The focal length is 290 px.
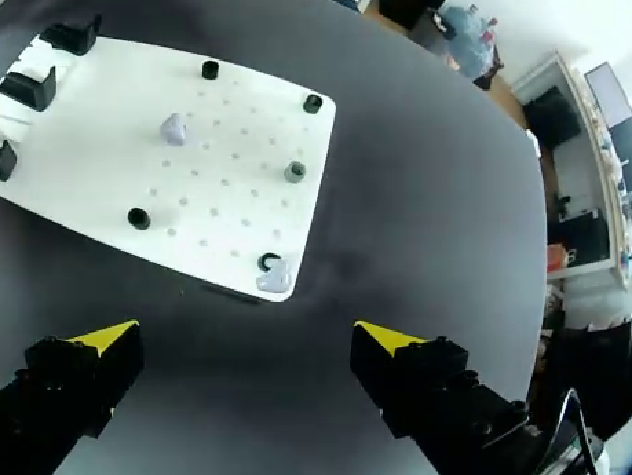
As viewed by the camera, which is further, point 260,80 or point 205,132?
point 260,80

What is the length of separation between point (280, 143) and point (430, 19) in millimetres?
1932

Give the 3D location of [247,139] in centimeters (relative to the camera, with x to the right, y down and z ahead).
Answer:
(-4.4, -6.5, 18.3)

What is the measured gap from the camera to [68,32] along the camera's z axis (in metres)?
0.120

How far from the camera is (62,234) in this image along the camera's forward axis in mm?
130

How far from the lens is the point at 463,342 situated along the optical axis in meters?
0.232

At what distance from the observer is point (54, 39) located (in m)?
0.118

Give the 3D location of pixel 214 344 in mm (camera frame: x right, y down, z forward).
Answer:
(-58, 64, 156)

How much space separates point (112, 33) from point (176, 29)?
0.063m

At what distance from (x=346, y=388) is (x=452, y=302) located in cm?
11.8

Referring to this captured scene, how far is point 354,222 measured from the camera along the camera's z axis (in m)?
0.207

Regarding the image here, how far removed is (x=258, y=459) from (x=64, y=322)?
0.154 meters

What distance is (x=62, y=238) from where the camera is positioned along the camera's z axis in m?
0.130

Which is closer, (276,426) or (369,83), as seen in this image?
(276,426)

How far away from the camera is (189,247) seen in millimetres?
156

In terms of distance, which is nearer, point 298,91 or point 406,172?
point 298,91

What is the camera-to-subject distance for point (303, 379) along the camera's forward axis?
0.173 metres
